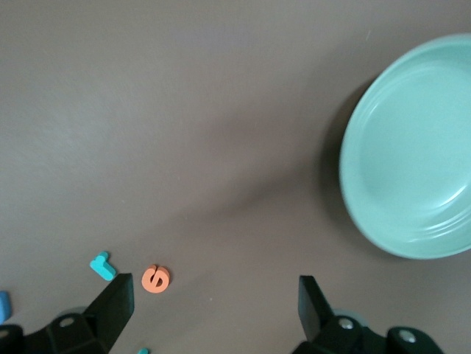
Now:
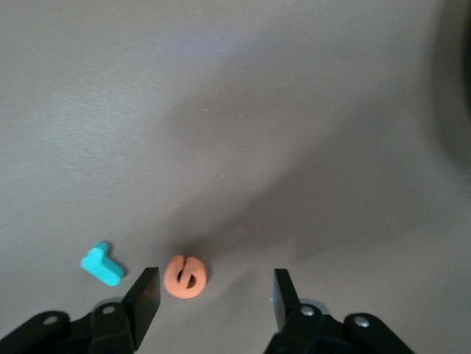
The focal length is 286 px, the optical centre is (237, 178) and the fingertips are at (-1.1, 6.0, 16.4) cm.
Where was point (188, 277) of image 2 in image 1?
[157, 279]
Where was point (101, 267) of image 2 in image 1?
[103, 268]
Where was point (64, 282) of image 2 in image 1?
[76, 275]
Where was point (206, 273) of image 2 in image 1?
[169, 277]
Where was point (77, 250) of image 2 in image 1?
[88, 255]
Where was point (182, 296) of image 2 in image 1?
[153, 291]
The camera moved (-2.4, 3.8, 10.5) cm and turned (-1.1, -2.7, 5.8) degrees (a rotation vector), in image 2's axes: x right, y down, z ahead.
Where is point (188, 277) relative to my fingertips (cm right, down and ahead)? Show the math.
Same point in image 1: (157, 279)
Lens distortion: small
Without the rotation = (157, 279) rotated by (1.1, 2.7, -5.8) degrees = (182, 279)
Parallax in x = 182 - 188 = -6 px, too small to triangulate
Depth by eye ~ 17.5 cm
Right of the camera = (x - centre x) * depth / focal length = (188 - 237) * 17.5 / 286 = -3.0 cm
Down from the camera = (y - centre y) * depth / focal length = (277 - 178) * 17.5 / 286 = 6.1 cm
From the fingertips = (right, down, depth) - fingertips = (-3.0, 6.1, 17.5) - (-1.1, 6.0, 16.4) = (-1.9, 0.1, 1.1) cm
Between the fingers? maybe
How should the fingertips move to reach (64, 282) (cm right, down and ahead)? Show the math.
Same point in image 1: (76, 275)
Lens distortion: small
Without the rotation = (76, 275) rotated by (1.1, 2.7, -5.8) degrees = (104, 281)
Parallax in x = 104 - 64 = 40 px
Pixels from centre = 104 - 237 = -133 px
Depth = (focal length * move right - pixels from centre * move ahead) / parallax = (286 * (-2.4) - (-133) * 10.5) / 40 = (-686.4 - (-1396.5)) / 40 = 710.1 / 40 = 17.8 cm
Right of the camera ~ -10.9 cm
Down from the camera ~ 6.6 cm
From the fingertips = (right, down, depth) - fingertips = (-10.9, 6.6, 17.8) - (-1.1, 6.0, 16.4) = (-9.8, 0.6, 1.4) cm
Between the fingers? no
